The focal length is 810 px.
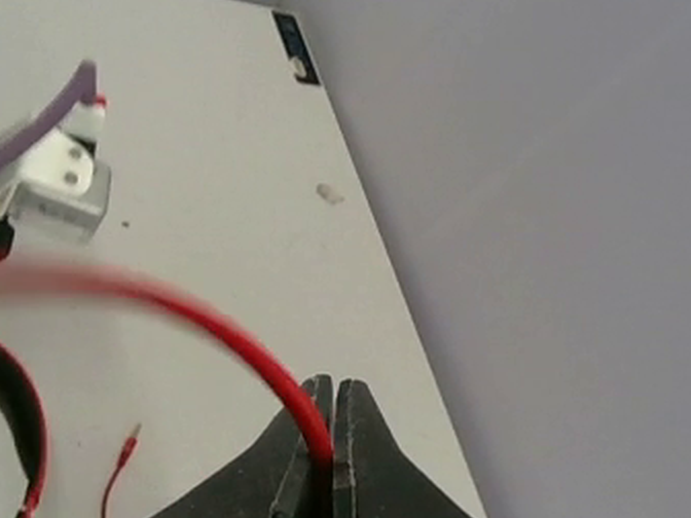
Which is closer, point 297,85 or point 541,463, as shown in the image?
point 541,463

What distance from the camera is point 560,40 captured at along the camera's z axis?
71.0cm

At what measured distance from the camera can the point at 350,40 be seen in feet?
3.050

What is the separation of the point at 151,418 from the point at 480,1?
49.0 centimetres

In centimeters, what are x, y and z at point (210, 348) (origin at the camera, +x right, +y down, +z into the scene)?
(-11.5, 7.7, 68.8)

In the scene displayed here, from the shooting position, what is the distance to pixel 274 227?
2.630ft

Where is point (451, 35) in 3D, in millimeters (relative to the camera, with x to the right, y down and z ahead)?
(105, -220, 811)

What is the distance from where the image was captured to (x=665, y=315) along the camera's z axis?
626mm

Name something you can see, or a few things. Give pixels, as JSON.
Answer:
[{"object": "thin red cord", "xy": [229, 336]}]

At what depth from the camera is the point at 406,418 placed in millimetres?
744

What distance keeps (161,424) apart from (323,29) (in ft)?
1.761

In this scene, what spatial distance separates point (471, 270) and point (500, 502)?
22.5 cm

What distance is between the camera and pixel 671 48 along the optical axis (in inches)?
24.69

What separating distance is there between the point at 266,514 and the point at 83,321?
0.591 meters

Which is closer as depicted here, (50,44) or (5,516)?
(5,516)

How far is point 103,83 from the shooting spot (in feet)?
2.562

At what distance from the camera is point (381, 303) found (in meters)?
0.825

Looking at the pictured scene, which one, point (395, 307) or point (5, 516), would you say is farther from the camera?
point (395, 307)
